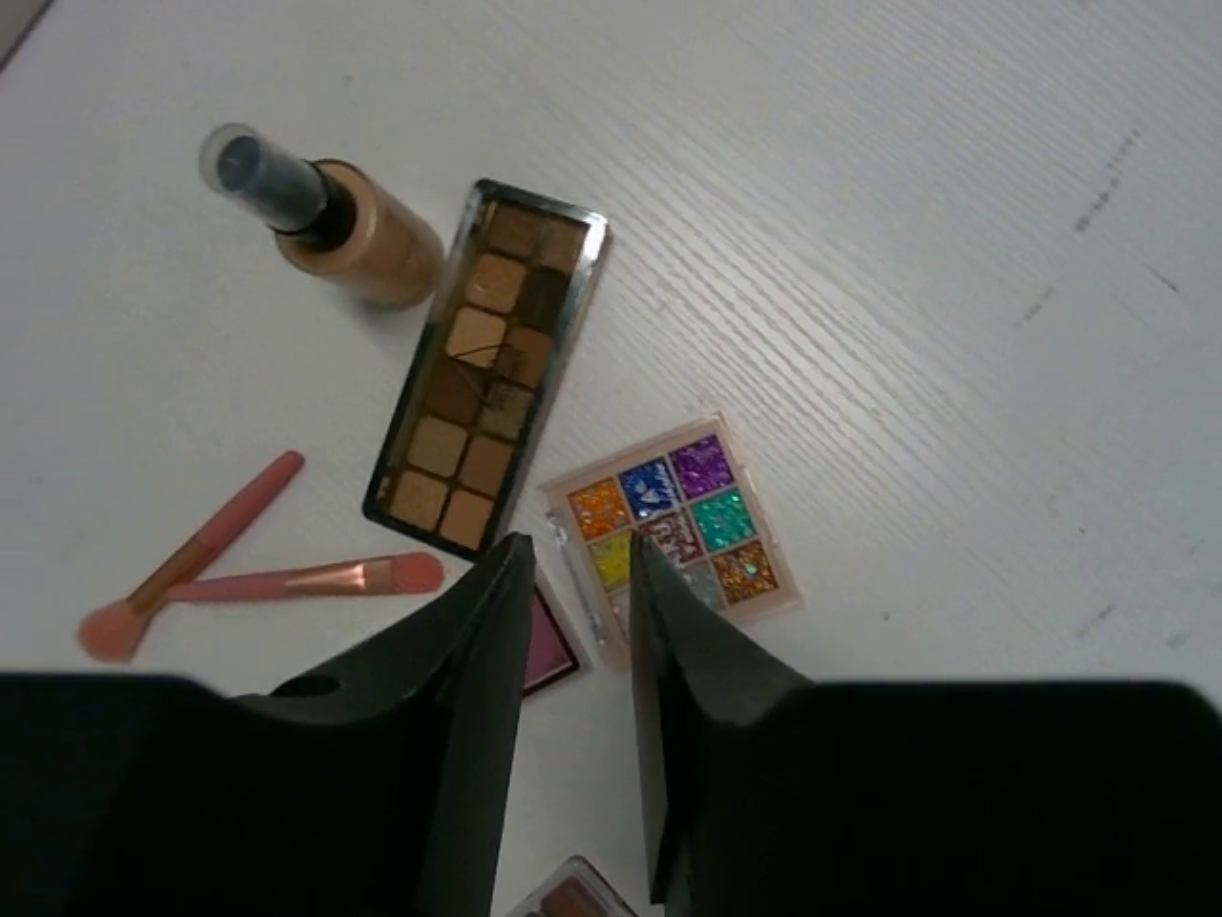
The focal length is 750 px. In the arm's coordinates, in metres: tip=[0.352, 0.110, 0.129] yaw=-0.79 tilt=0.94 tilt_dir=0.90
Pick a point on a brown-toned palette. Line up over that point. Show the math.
Brown-toned palette: pixel (485, 365)
Where the gripper would land: (646, 532)
Error right in the picture ≈ -0.057 m
Error up in the picture ≈ 0.059 m
Picture right, in the arm's axes = (cos(yaw), sin(yaw)) = (cos(-0.79), sin(-0.79)) = (0.704, -0.710)
Picture up, in the arm's axes = (-sin(yaw), cos(yaw)) = (0.710, 0.704)
Move = error right × picture right + error up × picture up = -0.057 × (0.704, -0.710) + 0.059 × (0.710, 0.704) = (0.002, 0.082) m
Goal = tip + move = (0.352, 0.110) + (0.002, 0.082) = (0.354, 0.192) m
Distance to move = √(0.002² + 0.082²) = 0.082 m
Already lined up (within 0.02 m)? 0.082 ≥ 0.02, so no
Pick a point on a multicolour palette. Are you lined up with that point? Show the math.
Multicolour palette: pixel (667, 520)
Where the gripper would land: (646, 532)
Error right in the picture ≈ 0.008 m
Error up in the picture ≈ 0.004 m
Picture right, in the arm's axes = (cos(yaw), sin(yaw)) = (cos(-0.79), sin(-0.79)) = (0.704, -0.710)
Picture up, in the arm's axes = (-sin(yaw), cos(yaw)) = (0.710, 0.704)
Move = error right × picture right + error up × picture up = 0.008 × (0.704, -0.710) + 0.004 × (0.710, 0.704) = (0.008, -0.003) m
Goal = tip + move = (0.352, 0.110) + (0.008, -0.003) = (0.360, 0.107) m
Distance to move = √(0.008² + (-0.003)²) = 0.009 m
Lined up (within 0.02 m)? 0.009 < 0.02, so yes
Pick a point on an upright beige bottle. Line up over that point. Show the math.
Upright beige bottle: pixel (354, 230)
Where the gripper would land: (646, 532)
Error right in the picture ≈ -0.083 m
Error up in the picture ≈ 0.092 m
Picture right, in the arm's axes = (cos(yaw), sin(yaw)) = (cos(-0.79), sin(-0.79)) = (0.704, -0.710)
Picture up, in the arm's axes = (-sin(yaw), cos(yaw)) = (0.710, 0.704)
Move = error right × picture right + error up × picture up = -0.083 × (0.704, -0.710) + 0.092 × (0.710, 0.704) = (0.007, 0.124) m
Goal = tip + move = (0.352, 0.110) + (0.007, 0.124) = (0.359, 0.234) m
Distance to move = √(0.007² + 0.124²) = 0.124 m
Already lined up (within 0.02 m)? 0.124 ≥ 0.02, so no
